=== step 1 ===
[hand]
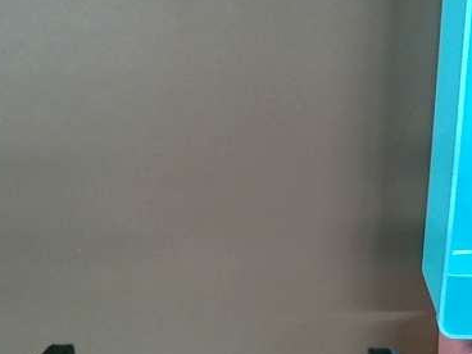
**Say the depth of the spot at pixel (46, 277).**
around 54.6 centimeters

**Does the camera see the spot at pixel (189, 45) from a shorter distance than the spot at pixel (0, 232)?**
yes

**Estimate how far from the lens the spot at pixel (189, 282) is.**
around 53.0 centimeters

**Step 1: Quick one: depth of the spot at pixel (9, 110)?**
around 50.2 centimeters

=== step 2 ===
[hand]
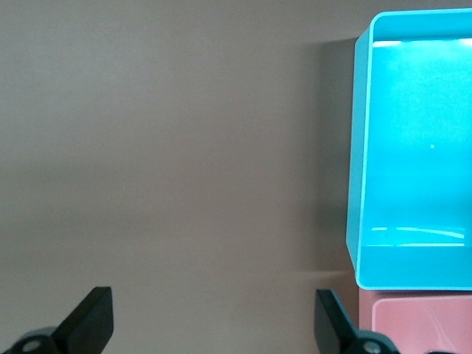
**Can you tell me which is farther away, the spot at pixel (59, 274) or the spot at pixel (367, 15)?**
the spot at pixel (59, 274)

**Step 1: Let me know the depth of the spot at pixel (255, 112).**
around 47.7 centimeters

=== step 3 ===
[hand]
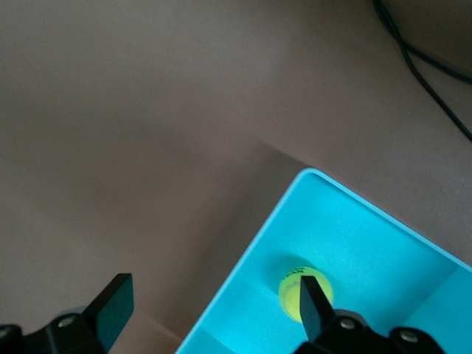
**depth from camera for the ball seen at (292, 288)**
around 32.6 centimeters

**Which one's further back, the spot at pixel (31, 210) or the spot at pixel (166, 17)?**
the spot at pixel (31, 210)

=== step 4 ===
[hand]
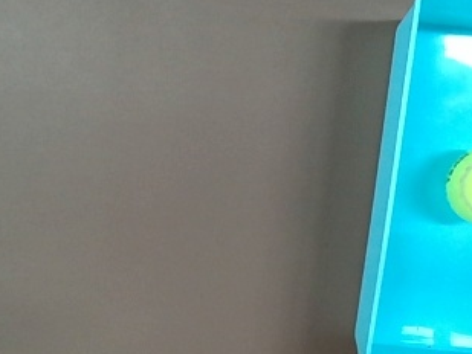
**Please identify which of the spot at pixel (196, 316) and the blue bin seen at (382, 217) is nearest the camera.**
the blue bin seen at (382, 217)

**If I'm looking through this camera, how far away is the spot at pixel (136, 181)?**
around 54.4 centimeters

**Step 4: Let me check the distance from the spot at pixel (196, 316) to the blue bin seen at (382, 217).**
around 20.3 centimeters

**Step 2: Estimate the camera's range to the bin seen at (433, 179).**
around 48.1 centimeters

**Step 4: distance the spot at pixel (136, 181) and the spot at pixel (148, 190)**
around 1.4 centimeters

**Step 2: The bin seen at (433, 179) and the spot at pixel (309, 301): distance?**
around 26.0 centimeters

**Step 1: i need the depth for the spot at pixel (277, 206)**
around 49.9 centimeters

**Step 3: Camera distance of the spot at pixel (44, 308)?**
around 49.0 centimeters

